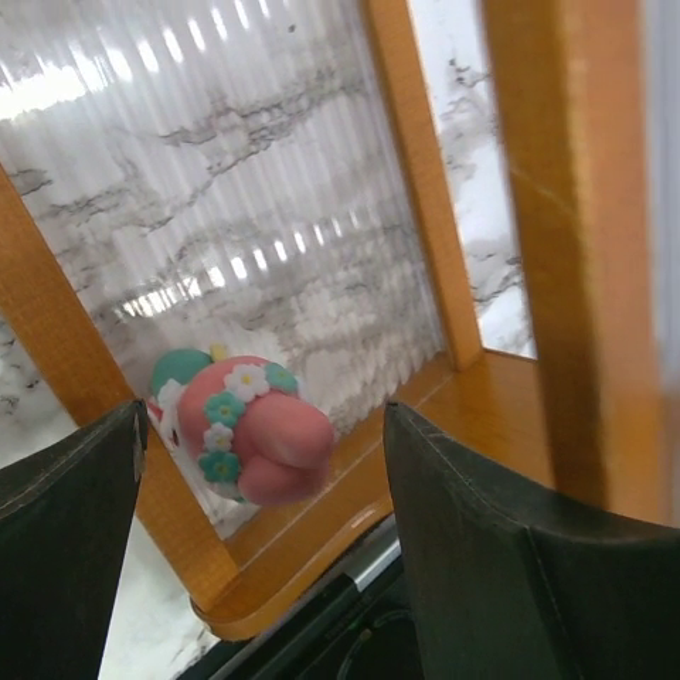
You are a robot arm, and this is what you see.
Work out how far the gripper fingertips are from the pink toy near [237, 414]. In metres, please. Roughly 0.009 m
